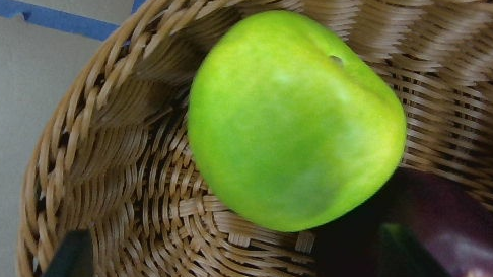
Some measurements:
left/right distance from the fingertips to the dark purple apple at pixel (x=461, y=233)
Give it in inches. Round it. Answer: right 3
